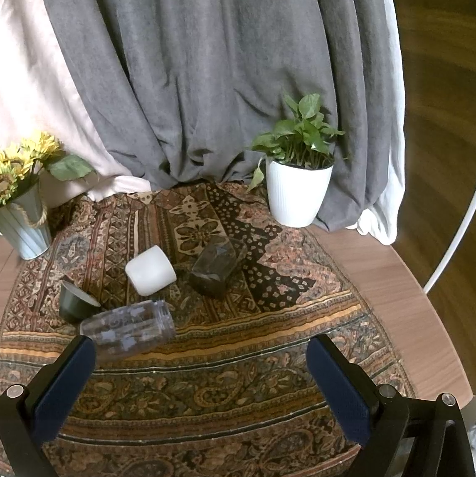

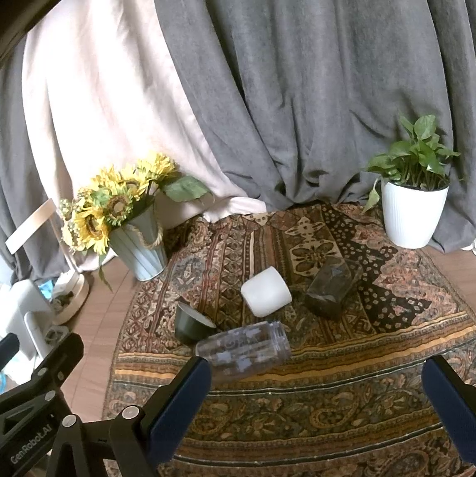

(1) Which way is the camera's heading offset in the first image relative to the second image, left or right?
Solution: Right.
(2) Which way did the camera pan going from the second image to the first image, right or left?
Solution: Right.
